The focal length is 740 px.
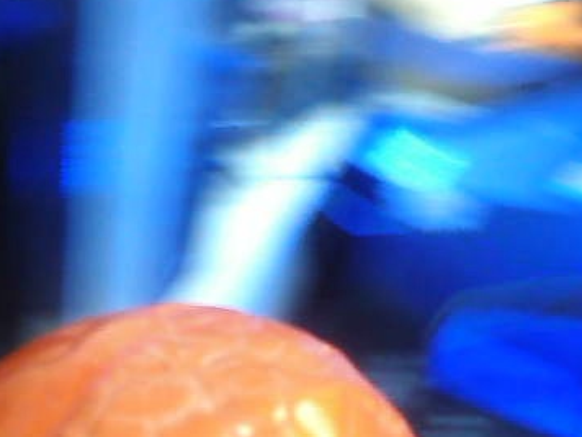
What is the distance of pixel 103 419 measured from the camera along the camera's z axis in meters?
0.074

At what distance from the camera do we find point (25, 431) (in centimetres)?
7.5

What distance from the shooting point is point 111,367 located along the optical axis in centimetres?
8.1

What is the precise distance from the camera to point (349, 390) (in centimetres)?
8.8

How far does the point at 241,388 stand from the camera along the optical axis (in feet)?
0.263

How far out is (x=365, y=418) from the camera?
0.087 m
